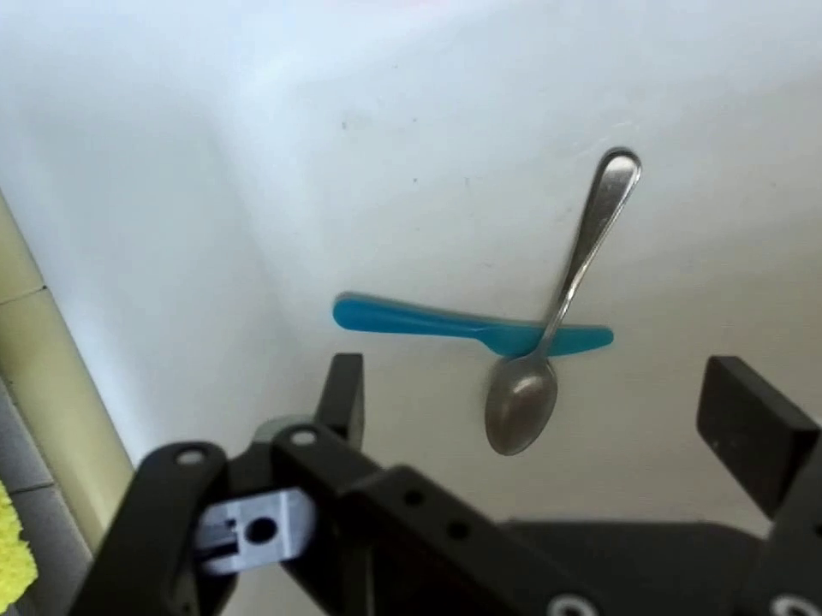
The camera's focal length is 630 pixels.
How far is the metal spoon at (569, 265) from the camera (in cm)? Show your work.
True span ≈ 19.7 cm
Edge pixels: (500, 452), (612, 150)
Apparent span = √((612 - 500)² + (452 - 150)²) = 322 px
Depth = focal length · true span / apparent span = 630 · 19.7 / 322 = 38.5 cm
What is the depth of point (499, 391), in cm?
40.0
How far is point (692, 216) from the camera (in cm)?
36.2
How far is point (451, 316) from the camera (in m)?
0.397
